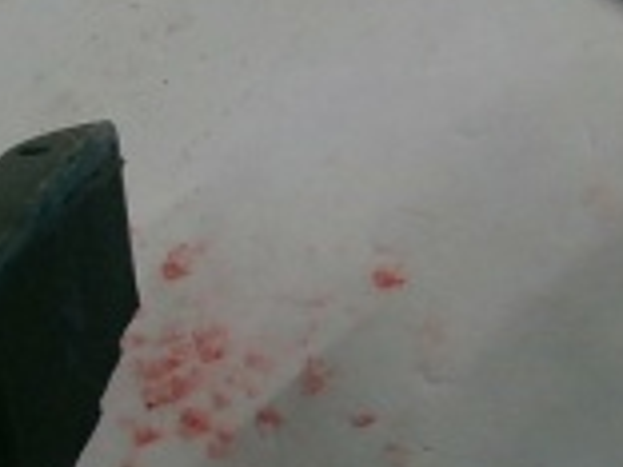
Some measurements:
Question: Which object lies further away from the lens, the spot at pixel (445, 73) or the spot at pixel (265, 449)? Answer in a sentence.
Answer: The spot at pixel (445, 73), it's more distant.

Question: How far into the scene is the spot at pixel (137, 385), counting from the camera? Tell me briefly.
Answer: 125 millimeters, roughly.

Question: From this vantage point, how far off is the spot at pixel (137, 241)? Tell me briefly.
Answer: 136 millimeters.

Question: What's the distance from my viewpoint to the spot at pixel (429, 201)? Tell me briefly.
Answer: Estimated at 130 millimeters.

